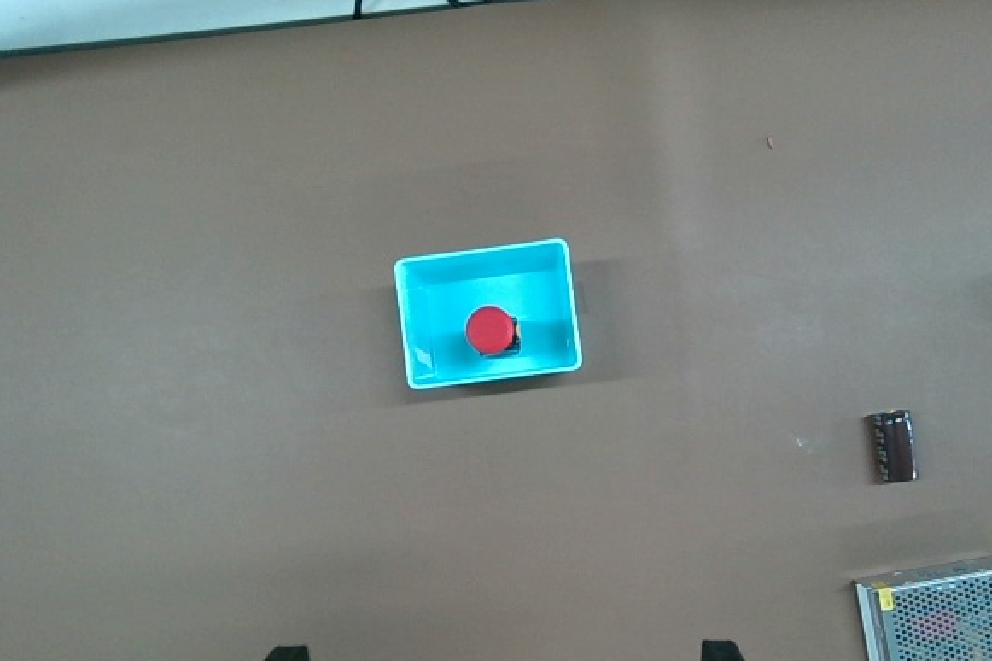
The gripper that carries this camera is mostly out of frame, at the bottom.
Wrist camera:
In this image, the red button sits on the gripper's left.
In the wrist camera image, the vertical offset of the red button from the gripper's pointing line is 3.6 inches up.
